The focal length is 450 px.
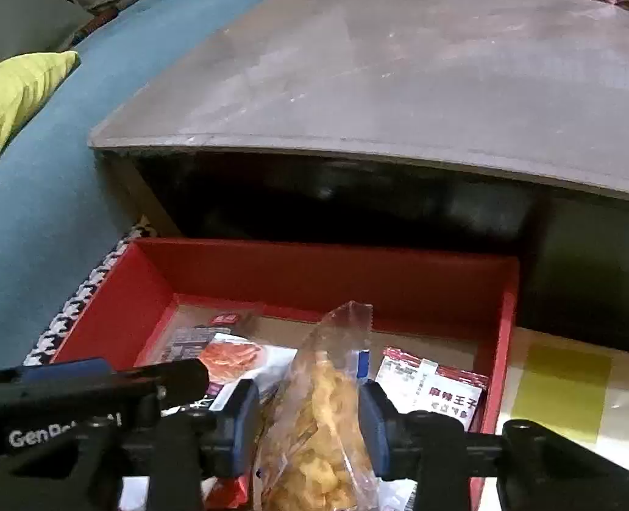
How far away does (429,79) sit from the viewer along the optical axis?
0.226 metres

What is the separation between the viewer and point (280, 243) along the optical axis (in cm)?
28.8

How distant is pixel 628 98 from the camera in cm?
17.4

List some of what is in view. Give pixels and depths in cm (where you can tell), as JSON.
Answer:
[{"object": "clear snack bag", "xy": [323, 411]}, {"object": "bench", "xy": [485, 64], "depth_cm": 22.4}]

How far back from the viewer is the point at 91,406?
113mm

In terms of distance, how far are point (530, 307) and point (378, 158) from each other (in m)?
0.137

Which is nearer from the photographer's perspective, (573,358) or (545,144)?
(545,144)

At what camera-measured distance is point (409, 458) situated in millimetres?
89

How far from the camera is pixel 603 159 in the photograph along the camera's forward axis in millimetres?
152

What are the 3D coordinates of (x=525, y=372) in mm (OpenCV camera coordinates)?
(129, 69, 248)

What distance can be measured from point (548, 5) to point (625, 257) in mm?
214

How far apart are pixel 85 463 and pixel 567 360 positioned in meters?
0.265

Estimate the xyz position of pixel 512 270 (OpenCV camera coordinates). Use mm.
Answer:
(103, 7, 221)

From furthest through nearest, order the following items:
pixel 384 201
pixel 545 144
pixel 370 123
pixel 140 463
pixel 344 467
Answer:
pixel 384 201
pixel 370 123
pixel 545 144
pixel 344 467
pixel 140 463

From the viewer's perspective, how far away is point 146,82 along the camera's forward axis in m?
0.368

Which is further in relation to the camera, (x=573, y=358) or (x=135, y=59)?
(x=135, y=59)

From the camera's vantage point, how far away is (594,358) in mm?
236

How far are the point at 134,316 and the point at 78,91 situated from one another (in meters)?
0.254
